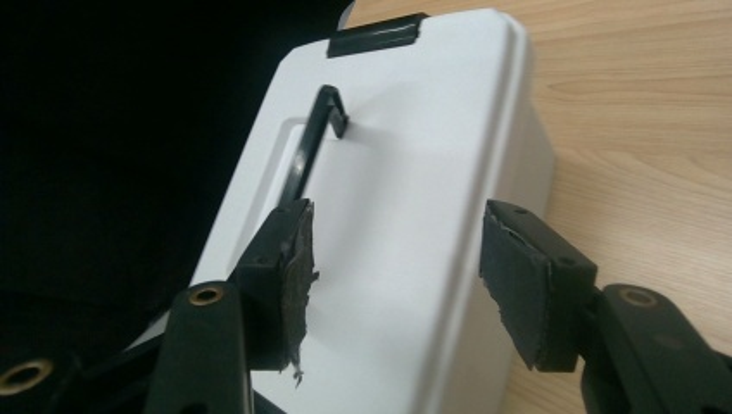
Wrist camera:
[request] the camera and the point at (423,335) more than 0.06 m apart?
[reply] Yes
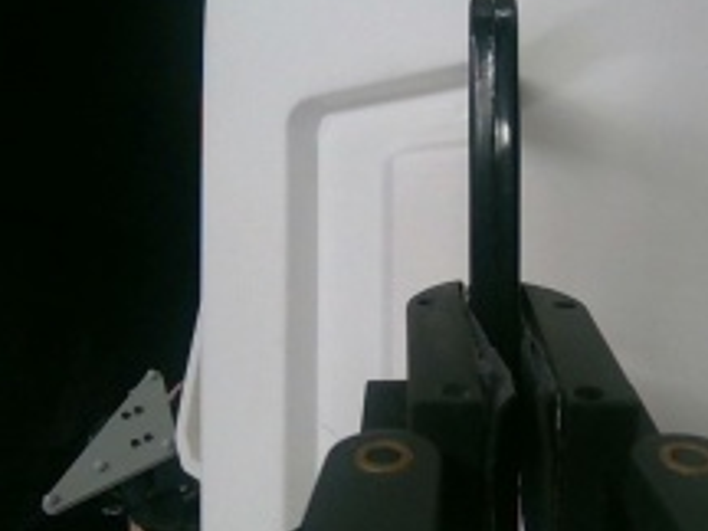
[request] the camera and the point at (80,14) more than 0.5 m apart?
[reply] Yes
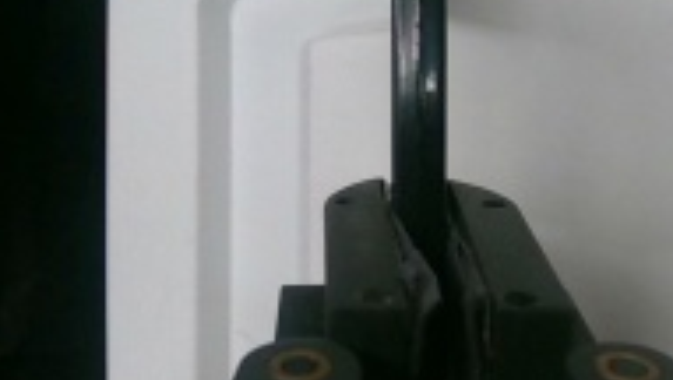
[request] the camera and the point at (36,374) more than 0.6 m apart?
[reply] Yes
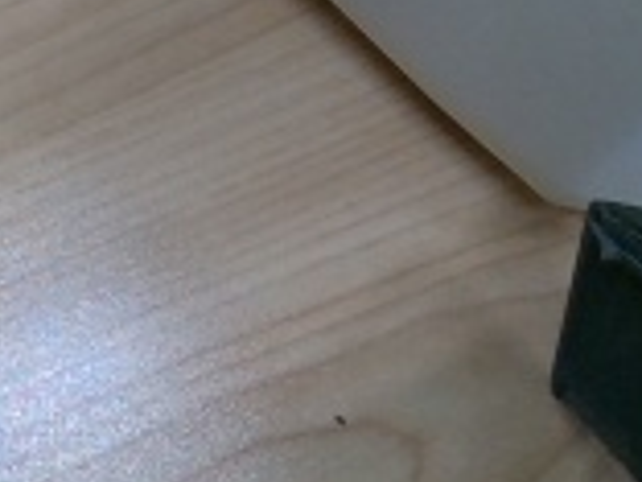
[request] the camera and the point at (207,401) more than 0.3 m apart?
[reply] No
